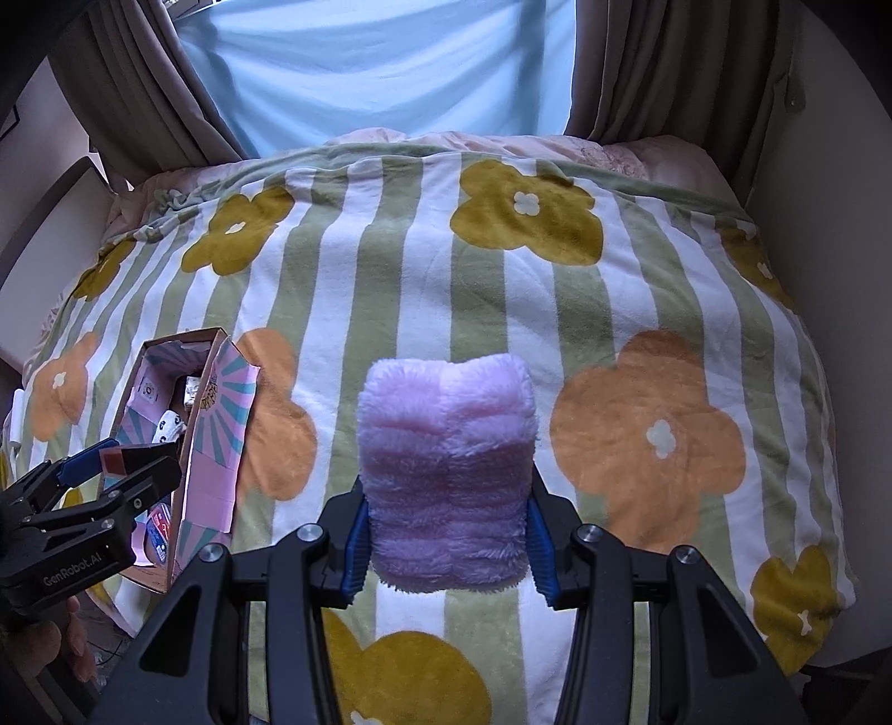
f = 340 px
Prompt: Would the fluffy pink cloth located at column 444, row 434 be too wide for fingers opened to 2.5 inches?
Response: no

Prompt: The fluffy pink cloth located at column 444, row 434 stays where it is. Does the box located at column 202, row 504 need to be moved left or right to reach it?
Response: right

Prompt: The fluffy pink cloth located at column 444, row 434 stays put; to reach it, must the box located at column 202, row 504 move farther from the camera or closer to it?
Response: closer

